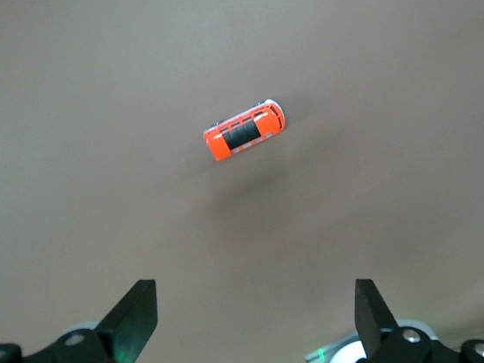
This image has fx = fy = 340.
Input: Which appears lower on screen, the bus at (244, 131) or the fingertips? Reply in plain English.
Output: In the image, the fingertips appear lower than the bus at (244, 131).
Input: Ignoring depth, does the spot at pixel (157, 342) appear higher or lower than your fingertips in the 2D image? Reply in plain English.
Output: In the 2D image, the spot at pixel (157, 342) appears lower than the fingertips.
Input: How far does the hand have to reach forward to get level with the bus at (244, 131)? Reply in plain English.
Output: Approx. 0.33 m.
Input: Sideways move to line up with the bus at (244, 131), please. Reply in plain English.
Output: Approximately 0.04 m left.
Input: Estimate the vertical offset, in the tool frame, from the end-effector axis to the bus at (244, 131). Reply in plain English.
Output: It's 0.07 m up.
